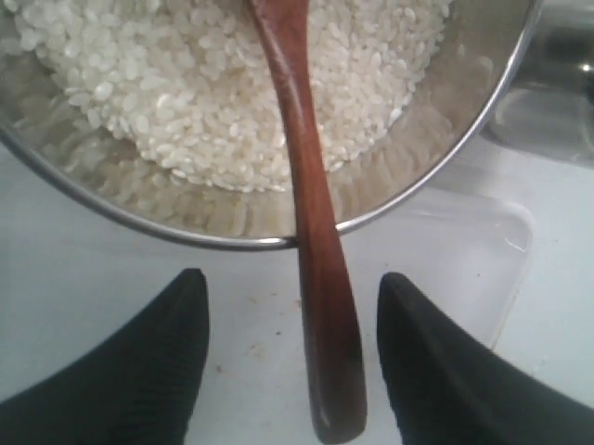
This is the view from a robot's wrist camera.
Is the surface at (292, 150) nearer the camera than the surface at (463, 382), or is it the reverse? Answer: surface at (463, 382)
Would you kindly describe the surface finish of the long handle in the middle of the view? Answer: Smooth and glossy
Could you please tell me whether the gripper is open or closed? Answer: Open
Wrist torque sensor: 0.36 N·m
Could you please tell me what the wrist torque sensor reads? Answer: The wrist torque sensor reads 0.36 N·m.
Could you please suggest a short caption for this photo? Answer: Gripper reaching for a wooden utensil in a bowl of rice
